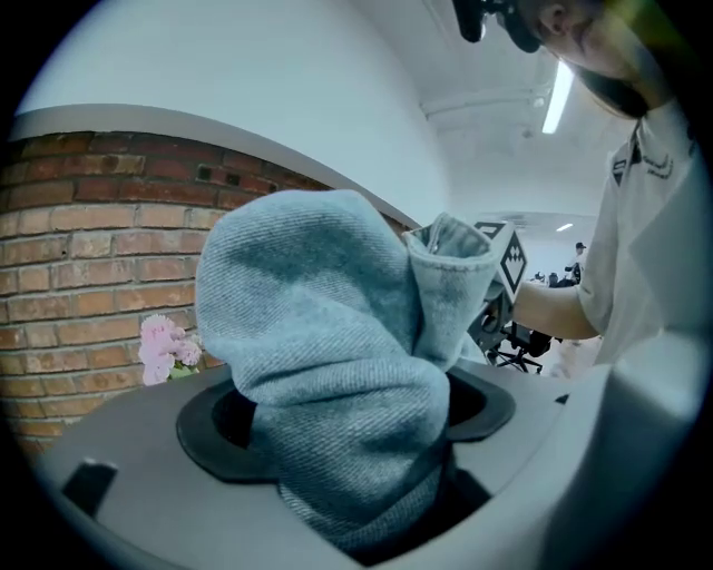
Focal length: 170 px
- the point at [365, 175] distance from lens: 54.8 centimetres.
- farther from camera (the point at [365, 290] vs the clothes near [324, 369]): The point at [365, 290].
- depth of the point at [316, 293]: 8.0 centimetres.
